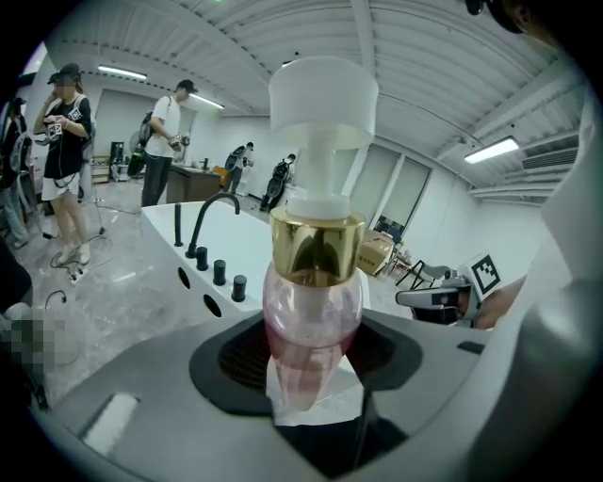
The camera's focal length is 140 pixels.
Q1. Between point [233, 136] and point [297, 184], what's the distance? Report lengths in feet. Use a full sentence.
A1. Between point [233, 136] and point [297, 184], the distance is 9.9 feet.

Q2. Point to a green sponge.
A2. I don't see the green sponge anywhere in the frame.

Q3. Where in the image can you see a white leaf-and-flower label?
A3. I can't find the white leaf-and-flower label in this picture.

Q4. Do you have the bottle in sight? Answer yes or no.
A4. Yes.

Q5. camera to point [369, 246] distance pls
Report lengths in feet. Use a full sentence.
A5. In camera coordinates, point [369, 246] has a depth of 6.9 feet.

